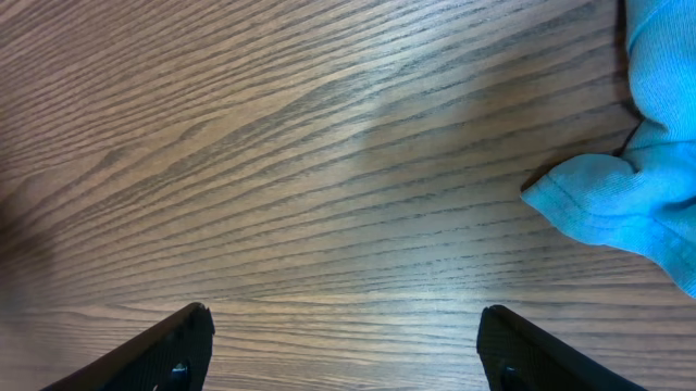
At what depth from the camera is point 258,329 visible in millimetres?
249

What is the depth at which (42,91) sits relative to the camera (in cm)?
23.3

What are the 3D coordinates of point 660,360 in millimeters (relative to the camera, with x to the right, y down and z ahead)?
(151, 79, 167)

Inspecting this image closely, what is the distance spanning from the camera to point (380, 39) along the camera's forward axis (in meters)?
0.16

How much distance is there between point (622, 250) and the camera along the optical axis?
0.15 metres

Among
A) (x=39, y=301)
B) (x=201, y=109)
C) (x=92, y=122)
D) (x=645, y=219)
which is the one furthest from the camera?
(x=39, y=301)

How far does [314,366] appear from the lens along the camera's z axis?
9.63 inches

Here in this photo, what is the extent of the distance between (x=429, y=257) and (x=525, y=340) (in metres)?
0.12

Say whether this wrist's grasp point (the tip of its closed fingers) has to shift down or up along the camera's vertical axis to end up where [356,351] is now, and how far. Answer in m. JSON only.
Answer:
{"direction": "down", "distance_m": 0.067}

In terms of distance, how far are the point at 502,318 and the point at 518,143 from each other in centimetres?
9.6

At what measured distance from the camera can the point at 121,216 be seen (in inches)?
9.96

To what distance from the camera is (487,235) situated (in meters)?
0.17

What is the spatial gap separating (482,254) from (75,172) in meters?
0.28

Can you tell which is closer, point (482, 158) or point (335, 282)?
point (482, 158)

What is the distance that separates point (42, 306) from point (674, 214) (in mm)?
474

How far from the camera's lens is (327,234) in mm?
201

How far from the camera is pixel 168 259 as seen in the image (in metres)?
0.25

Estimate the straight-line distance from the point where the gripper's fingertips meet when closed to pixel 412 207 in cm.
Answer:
9.6

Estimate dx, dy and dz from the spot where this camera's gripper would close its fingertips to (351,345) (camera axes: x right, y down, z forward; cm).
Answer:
(0.5, 6.3, 13.2)

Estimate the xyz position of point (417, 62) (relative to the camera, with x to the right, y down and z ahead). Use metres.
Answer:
(0.032, -0.058, 0.154)

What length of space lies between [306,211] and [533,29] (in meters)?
0.14

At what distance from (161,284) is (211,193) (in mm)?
101

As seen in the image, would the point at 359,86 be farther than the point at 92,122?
No

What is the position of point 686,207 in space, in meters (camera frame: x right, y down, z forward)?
(0.129, 0.005, 0.132)

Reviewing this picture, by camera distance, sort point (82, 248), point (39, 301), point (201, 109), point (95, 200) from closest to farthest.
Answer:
point (201, 109), point (95, 200), point (82, 248), point (39, 301)

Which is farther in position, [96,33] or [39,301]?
[39,301]

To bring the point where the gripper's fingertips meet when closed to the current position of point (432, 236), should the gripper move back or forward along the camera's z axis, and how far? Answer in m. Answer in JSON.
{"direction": "forward", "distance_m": 0.087}
